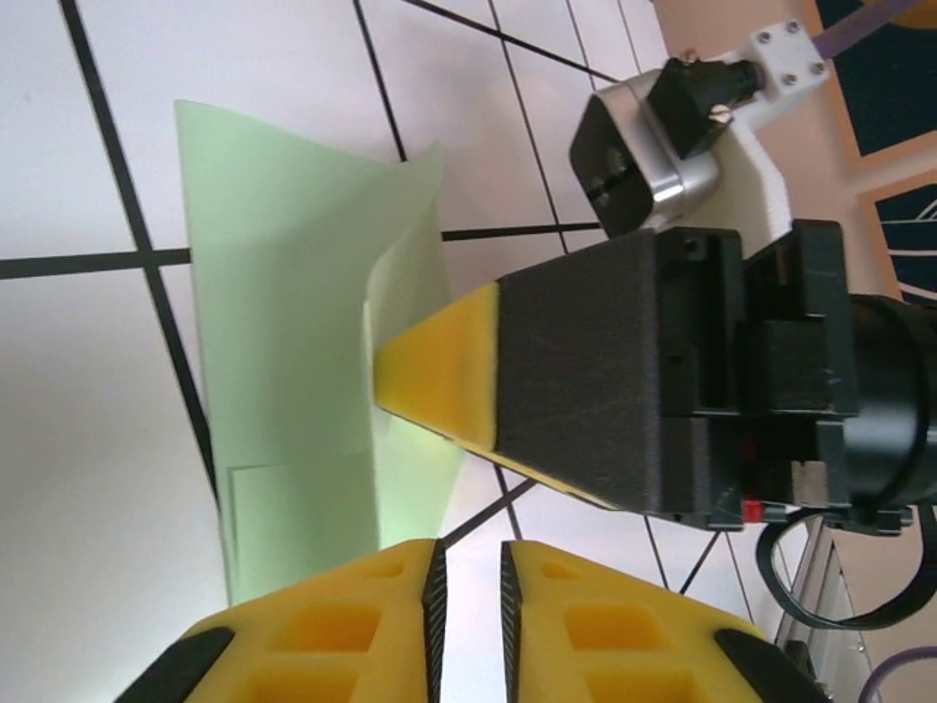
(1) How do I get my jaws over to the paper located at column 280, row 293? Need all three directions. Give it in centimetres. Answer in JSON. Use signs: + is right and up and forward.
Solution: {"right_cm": -5.3, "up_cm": 1.6, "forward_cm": 8.1}
